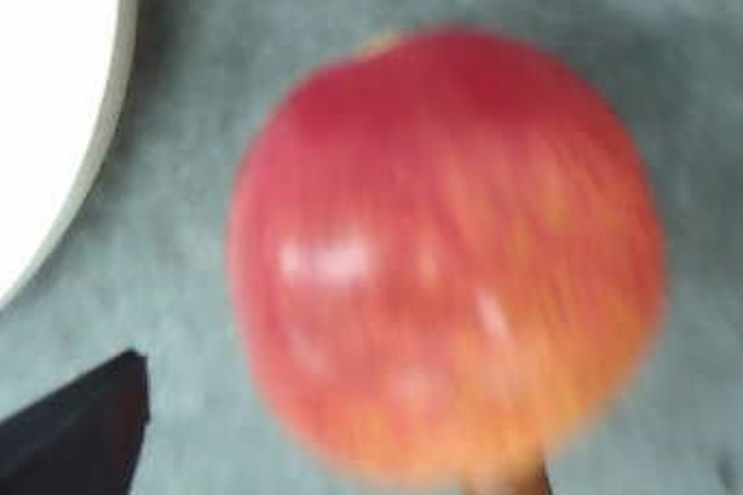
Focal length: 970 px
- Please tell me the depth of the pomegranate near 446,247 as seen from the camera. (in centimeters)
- 14 centimeters
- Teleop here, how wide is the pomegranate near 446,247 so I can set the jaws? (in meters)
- 0.07 meters
